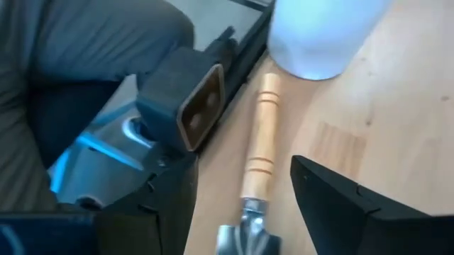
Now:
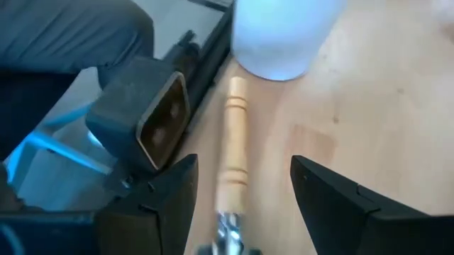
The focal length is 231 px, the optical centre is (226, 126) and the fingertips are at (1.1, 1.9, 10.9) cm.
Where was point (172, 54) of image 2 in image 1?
[212, 48]
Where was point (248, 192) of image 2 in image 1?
[274, 181]
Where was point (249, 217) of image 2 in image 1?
[272, 203]
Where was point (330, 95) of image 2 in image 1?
[366, 97]
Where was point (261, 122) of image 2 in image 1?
[292, 118]
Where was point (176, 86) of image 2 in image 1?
[213, 78]
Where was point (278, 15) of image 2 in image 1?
[317, 16]
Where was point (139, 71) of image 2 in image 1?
[183, 62]
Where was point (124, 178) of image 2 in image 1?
[161, 157]
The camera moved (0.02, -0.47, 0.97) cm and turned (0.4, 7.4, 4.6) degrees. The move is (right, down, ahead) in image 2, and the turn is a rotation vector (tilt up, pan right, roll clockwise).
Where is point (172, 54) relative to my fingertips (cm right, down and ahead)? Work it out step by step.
Same point in image 1: (212, 48)
Lens distortion: small
With the camera's turn undone = (212, 48) rotated by (-0.4, -7.4, -4.6) degrees = (175, 51)
Disparity in x = 175 - 172 = 3 px, too small to triangulate
Estimated depth ~ 13.2 cm
Right of the camera = (x - centre x) * depth / focal length = (172 - 226) * 13.2 / 231 = -3.1 cm
Down from the camera = (y - centre y) * depth / focal length = (54 - 126) * 13.2 / 231 = -4.1 cm
From the fingertips = (right, down, depth) - fingertips = (-3.1, -4.1, 13.2) - (1.1, 1.9, 10.9) = (-4.2, -6.0, 2.3) cm
Between the fingers? no
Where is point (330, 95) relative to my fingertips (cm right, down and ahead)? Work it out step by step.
Same point in image 1: (366, 97)
Lens distortion: small
With the camera's turn undone = (366, 97) rotated by (-0.4, -7.4, -4.6) degrees = (325, 91)
Disparity in x = 325 - 330 = -5 px, too small to triangulate
Estimated depth ~ 18.7 cm
Right of the camera ~ 8.6 cm
Down from the camera ~ -2.5 cm
From the fingertips = (right, down, depth) - fingertips = (8.6, -2.5, 18.7) - (1.1, 1.9, 10.9) = (7.5, -4.4, 7.8) cm
Between the fingers? no
